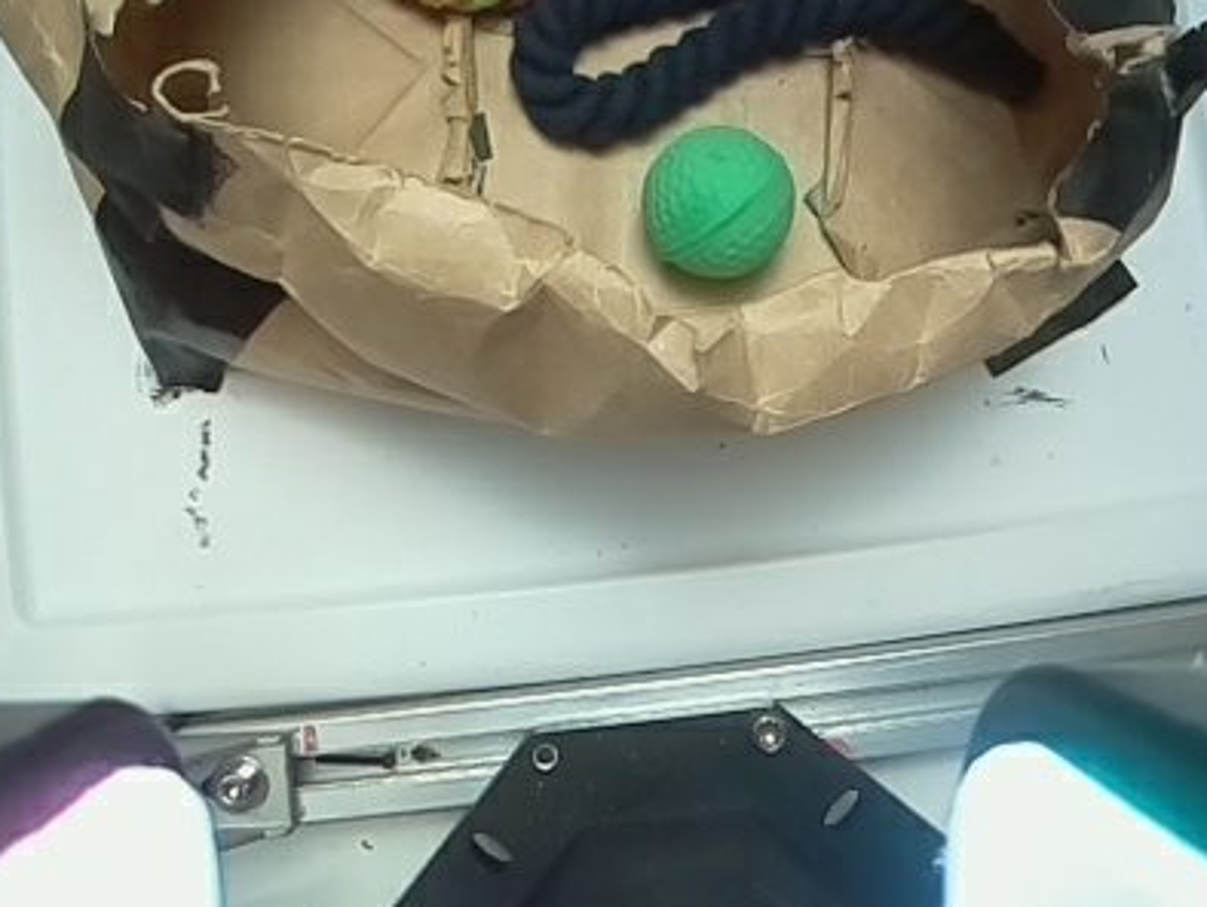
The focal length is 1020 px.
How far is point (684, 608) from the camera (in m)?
0.29
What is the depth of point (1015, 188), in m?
0.29
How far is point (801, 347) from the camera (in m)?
0.20
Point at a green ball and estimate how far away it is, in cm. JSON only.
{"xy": [715, 188], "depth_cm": 26.7}
